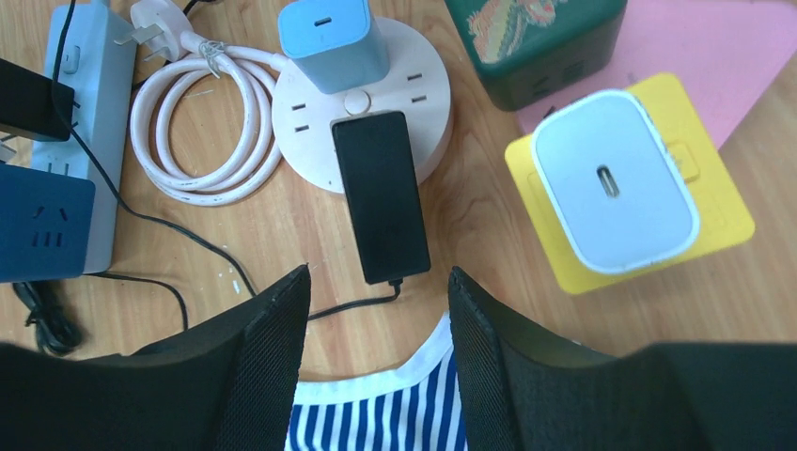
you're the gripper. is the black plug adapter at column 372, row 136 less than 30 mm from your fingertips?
No.
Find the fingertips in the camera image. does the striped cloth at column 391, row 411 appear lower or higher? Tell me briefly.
In the camera image, the striped cloth at column 391, row 411 appears lower than the fingertips.
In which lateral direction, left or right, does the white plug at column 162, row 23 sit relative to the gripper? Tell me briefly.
Looks like left.
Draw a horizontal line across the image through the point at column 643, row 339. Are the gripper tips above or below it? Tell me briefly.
In the image, the gripper tips are above the point at column 643, row 339.
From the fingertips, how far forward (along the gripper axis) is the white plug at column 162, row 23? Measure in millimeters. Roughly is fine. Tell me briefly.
That'd be 169 mm.
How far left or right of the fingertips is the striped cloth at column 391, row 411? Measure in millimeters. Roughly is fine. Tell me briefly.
Estimate: 4 mm to the right.
